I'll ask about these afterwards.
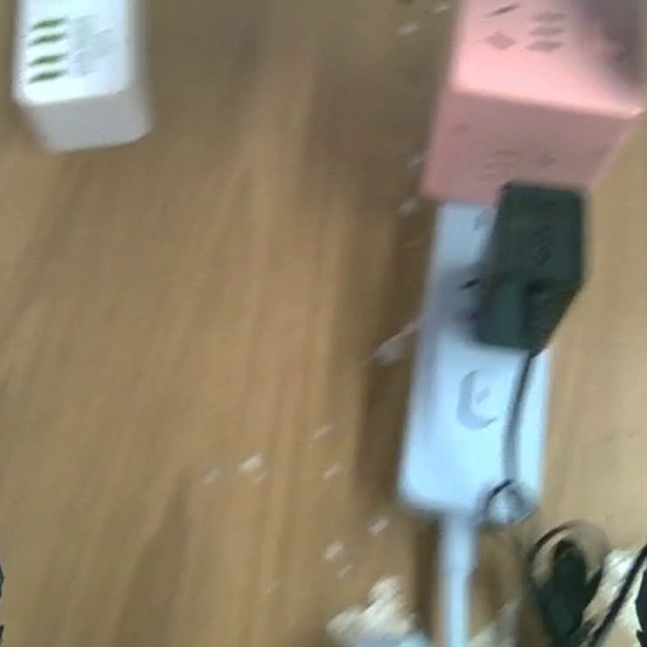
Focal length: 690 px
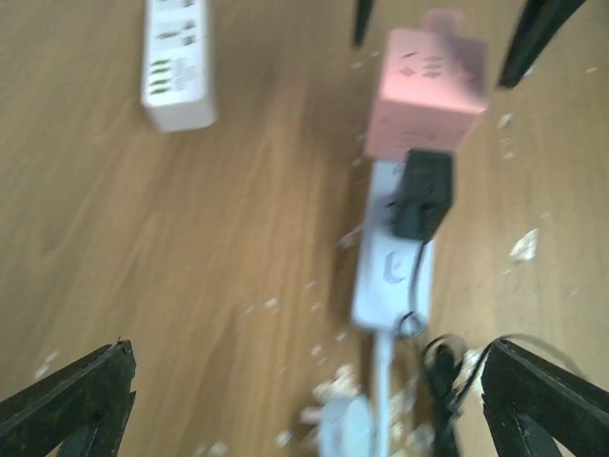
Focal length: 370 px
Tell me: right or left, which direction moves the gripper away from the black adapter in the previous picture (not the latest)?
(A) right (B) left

B

